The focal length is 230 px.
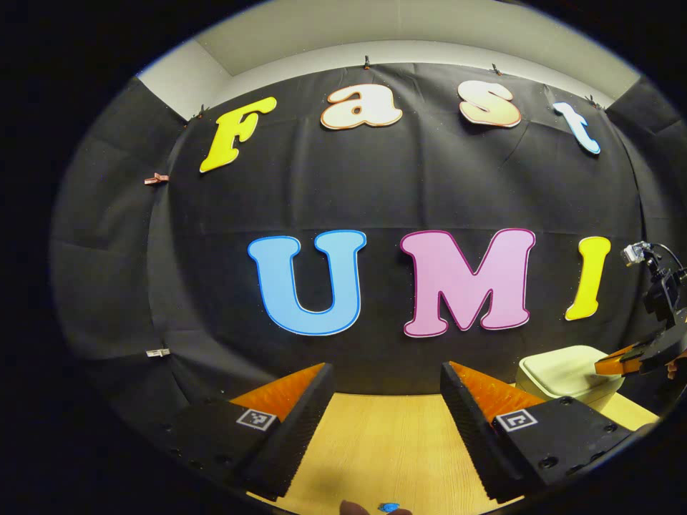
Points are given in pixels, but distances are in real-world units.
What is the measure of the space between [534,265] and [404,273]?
35.9 centimetres

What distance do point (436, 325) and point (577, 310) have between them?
1.533 ft

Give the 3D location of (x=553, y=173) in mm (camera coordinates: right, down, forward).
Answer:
(577, -289, 401)

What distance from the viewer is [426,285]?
52.8 cm

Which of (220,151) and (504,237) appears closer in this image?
(504,237)

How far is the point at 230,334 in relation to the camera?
0.657m

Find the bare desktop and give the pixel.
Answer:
(383, 443)

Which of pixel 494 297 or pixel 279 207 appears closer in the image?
pixel 494 297

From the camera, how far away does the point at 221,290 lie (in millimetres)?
651

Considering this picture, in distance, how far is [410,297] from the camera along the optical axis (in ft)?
1.780

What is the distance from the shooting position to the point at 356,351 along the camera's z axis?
1.924 ft

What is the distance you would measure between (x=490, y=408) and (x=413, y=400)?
711 millimetres

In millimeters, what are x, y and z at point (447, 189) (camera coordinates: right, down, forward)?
(252, -197, 504)

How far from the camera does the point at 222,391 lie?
0.652m

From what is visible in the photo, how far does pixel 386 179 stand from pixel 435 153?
0.506ft

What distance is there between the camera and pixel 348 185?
1.816 ft

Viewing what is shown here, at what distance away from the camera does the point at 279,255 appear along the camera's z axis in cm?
60.2

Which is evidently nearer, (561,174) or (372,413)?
(561,174)
